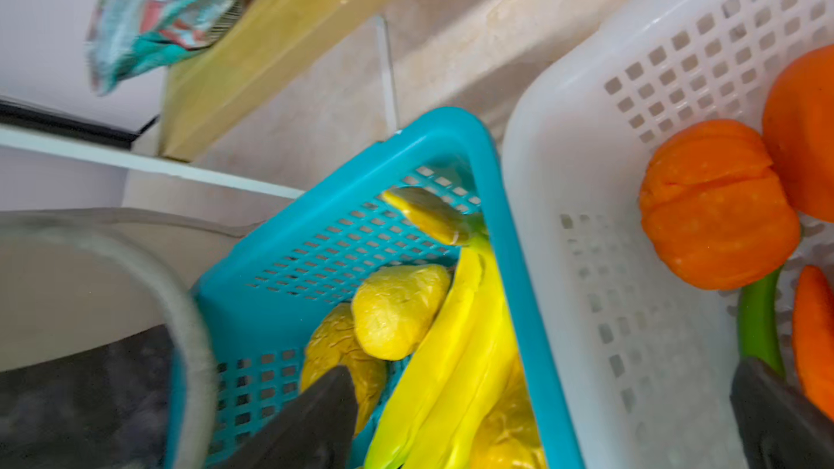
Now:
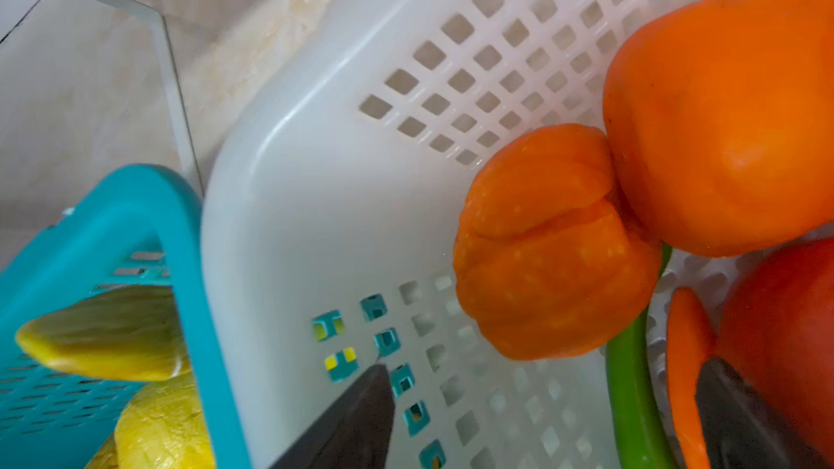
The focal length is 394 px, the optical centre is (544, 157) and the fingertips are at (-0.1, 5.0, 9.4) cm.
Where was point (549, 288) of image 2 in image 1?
[726, 219]
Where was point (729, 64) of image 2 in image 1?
out of view
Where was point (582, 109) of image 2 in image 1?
[739, 112]
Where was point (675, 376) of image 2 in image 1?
[800, 335]
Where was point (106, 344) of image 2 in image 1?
[427, 211]
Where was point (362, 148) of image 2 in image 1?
[594, 113]
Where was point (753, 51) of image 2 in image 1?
out of view
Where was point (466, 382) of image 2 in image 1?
[622, 297]
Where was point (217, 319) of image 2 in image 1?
[511, 200]
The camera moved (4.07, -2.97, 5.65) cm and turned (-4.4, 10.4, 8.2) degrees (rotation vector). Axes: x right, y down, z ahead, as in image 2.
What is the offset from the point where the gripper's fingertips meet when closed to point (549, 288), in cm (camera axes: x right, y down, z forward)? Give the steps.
Same point in image 1: (726, 219)
Lens distortion: small
Corrected for the turn = (726, 219) rotated by (4.4, -10.4, -8.2) degrees = (649, 166)
Shift in y = 166 - 288 = -122 px
Pixels from centre = 166 - 157 = 9 px
Depth = (focal length * move down - pixels from centre * move ahead) / shift = (394 * (-2.97) - 9 * 5.65) / (-122) = (-1170.18 - 50.85) / (-122) = -1221.03 / (-122) = 10.0 cm
Right of the camera: about 0.1 cm
Down from the camera: about 3.1 cm
Offset = (right, down, depth) - fingertips = (0.1, 3.1, 10.0) - (-0.1, 5.0, 9.4) = (0.2, -1.9, 0.6) cm
Between the fingers? maybe
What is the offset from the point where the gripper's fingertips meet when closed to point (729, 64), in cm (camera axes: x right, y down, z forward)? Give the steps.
Same point in image 1: out of view, so can't triangulate
Depth by eye: about 9.1 cm
Right of the camera: about 4.3 cm
Down from the camera: about -2.0 cm
Offset = (right, down, depth) - fingertips = (4.3, -2.0, 9.1) - (-0.1, 5.0, 9.4) = (4.4, -7.0, -0.3) cm
Between the fingers? no
